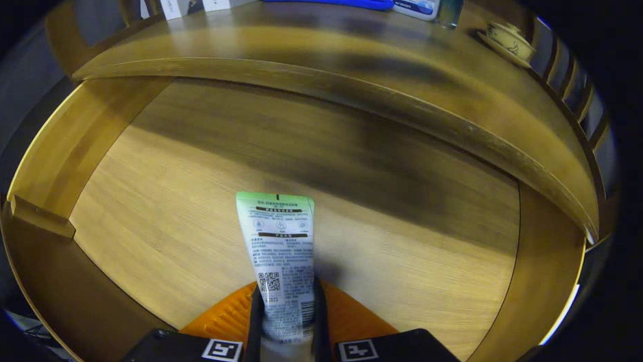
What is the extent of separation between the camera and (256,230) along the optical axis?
0.328 ft

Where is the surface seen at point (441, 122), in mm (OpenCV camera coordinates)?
(44, -25, 71)

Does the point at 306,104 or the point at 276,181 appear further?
the point at 306,104

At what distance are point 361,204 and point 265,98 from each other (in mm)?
158

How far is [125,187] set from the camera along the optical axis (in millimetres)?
156

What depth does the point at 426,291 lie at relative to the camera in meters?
0.132

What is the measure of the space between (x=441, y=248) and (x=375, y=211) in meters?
0.064

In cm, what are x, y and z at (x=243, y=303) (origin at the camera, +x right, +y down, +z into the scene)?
(-3.9, 7.3, 9.5)

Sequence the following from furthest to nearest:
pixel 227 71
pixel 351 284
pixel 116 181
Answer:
1. pixel 116 181
2. pixel 351 284
3. pixel 227 71

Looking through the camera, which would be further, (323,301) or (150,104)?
(150,104)

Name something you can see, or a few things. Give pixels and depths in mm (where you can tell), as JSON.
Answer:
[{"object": "white tube", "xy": [279, 262], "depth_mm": 100}, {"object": "open drawer", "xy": [177, 200], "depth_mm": 155}, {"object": "saucer", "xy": [505, 52]}, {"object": "countertop", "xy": [328, 49]}]

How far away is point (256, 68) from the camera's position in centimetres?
7.8

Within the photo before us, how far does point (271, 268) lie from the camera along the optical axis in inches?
3.85

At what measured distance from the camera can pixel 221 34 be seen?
0.330 feet

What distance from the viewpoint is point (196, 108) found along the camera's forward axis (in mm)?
207

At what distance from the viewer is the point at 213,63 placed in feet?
0.263

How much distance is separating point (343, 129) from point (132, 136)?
23.5 cm

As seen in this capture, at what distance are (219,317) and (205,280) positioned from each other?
0.202ft
